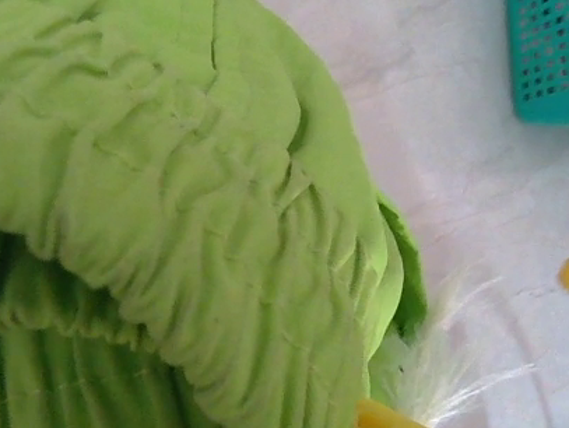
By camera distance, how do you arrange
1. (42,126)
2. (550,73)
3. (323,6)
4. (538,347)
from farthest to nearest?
(538,347) → (550,73) → (323,6) → (42,126)

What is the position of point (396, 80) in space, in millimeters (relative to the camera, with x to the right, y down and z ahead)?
(85, -102, 417)

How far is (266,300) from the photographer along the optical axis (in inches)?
2.21

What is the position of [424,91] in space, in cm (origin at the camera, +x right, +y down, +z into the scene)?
(11.1, -9.7, 43.2)

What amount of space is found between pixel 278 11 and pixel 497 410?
37.3cm

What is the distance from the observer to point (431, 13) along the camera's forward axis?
0.438 meters

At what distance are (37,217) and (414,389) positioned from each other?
1.350 feet

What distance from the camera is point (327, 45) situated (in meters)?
0.385

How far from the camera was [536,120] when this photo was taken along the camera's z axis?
0.472 m

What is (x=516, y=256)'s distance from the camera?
0.486 meters

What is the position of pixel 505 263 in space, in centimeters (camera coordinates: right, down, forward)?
(19.5, 4.4, 47.7)

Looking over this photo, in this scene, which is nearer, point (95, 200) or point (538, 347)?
point (95, 200)

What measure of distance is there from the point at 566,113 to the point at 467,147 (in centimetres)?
8.0

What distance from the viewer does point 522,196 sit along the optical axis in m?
0.493

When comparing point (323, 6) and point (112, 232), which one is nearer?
point (112, 232)

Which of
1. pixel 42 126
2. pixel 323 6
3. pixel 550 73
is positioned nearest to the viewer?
pixel 42 126

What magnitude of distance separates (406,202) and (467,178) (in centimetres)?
7.4

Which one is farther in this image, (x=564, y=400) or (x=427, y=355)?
(x=564, y=400)

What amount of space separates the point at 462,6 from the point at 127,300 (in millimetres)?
474

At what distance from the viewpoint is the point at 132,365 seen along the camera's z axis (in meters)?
0.060

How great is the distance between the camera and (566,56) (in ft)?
1.381

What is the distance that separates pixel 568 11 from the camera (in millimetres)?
417

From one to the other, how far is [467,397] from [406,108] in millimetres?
243
